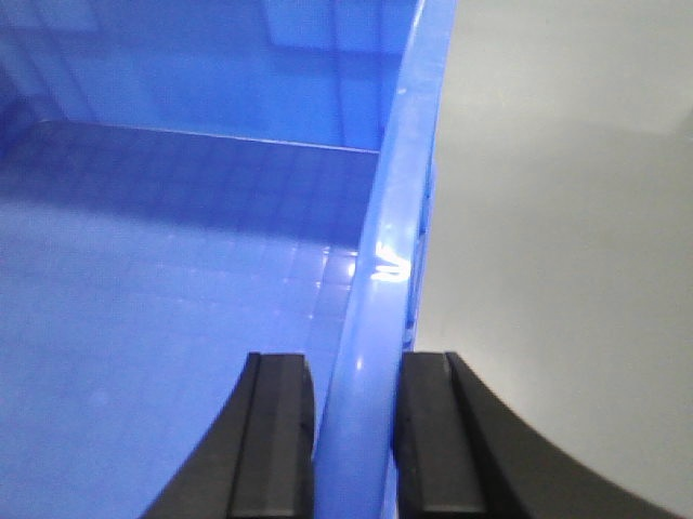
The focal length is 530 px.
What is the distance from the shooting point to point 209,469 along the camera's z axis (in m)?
0.078

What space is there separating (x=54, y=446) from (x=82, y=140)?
22.0cm

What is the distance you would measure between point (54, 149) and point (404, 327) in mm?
366

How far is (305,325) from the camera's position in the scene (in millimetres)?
295

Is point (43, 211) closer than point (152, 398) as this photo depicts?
No

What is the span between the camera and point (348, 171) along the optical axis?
1.192ft

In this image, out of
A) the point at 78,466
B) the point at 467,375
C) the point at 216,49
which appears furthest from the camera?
the point at 216,49

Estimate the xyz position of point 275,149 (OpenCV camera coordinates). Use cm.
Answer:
(-4.8, -6.4, 36.0)

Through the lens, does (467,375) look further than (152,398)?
No

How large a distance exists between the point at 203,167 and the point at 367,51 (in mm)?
129

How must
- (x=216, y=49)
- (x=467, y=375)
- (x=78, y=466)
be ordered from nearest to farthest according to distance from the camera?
(x=467, y=375)
(x=78, y=466)
(x=216, y=49)

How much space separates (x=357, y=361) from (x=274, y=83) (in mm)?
274

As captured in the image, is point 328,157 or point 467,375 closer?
point 467,375

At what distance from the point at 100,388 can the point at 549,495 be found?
0.848ft

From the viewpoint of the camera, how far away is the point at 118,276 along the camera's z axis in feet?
1.073

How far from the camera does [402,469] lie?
0.316ft

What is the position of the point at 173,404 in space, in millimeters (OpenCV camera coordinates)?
(-86, 80, 270)

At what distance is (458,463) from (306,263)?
0.834ft

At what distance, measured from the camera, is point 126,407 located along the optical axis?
0.880 feet

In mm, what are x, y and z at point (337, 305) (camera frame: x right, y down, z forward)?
(-5, 37, 320)

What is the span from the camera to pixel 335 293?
1.098 ft

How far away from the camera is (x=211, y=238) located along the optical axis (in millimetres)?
330

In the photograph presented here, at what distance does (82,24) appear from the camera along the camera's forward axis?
0.365m
